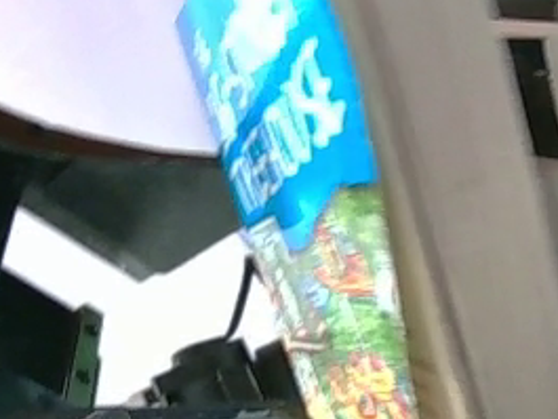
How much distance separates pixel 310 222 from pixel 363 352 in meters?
0.033

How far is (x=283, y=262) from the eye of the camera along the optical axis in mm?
214

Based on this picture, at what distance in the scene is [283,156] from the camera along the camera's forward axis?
195 millimetres

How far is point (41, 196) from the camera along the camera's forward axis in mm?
274

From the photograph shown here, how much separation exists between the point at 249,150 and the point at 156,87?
2.091 feet

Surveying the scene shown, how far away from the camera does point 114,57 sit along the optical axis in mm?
807

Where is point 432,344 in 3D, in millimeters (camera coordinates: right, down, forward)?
(32, 28, 170)

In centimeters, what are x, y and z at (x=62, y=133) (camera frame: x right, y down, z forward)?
(-6.8, -2.3, 27.4)

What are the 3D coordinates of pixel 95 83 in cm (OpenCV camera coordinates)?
(-16.9, -11.6, 81.0)

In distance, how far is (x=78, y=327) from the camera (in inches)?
11.27

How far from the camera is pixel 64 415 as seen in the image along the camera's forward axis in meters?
0.202

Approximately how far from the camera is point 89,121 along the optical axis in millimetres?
821

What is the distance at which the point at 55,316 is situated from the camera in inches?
11.39

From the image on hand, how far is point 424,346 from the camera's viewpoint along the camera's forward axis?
0.172 meters

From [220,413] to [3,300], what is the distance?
0.109 meters
